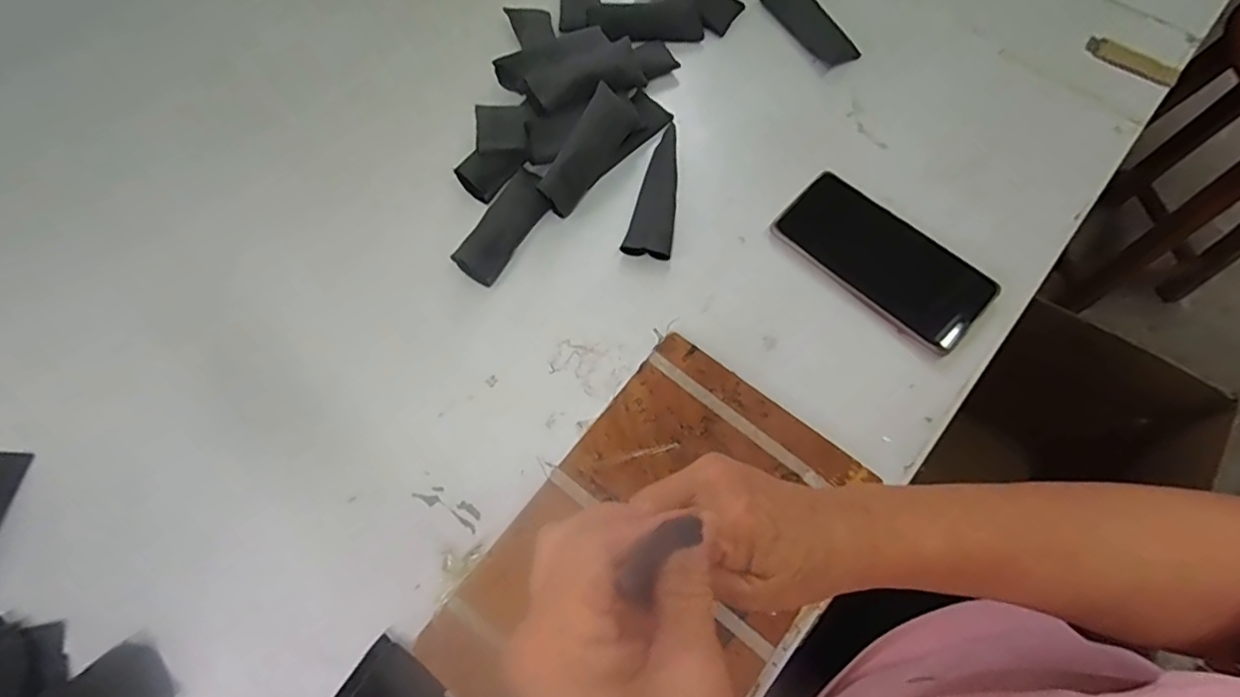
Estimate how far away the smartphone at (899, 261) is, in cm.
45.9
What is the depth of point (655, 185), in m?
0.461
